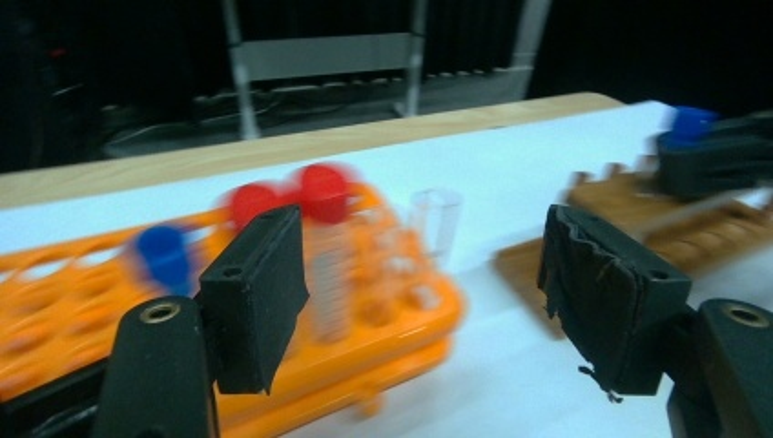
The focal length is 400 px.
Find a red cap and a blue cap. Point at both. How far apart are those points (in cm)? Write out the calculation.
Red cap: at (323, 177), depth ≈ 12.5 cm
Blue cap: at (159, 243), depth ≈ 10.5 cm
Difference in the image plane ≈ 4.5 cm
Depth difference = 12.5 - 10.5 = 2.0 cm
Total distance = √(difference in the image plane² + depth difference²) = √(4.5² + 2.0²) = 4.9 cm
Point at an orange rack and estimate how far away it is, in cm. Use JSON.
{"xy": [72, 283], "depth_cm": 18.4}
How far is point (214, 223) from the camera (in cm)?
22.5
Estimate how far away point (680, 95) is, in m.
1.01
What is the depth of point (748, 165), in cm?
17.5
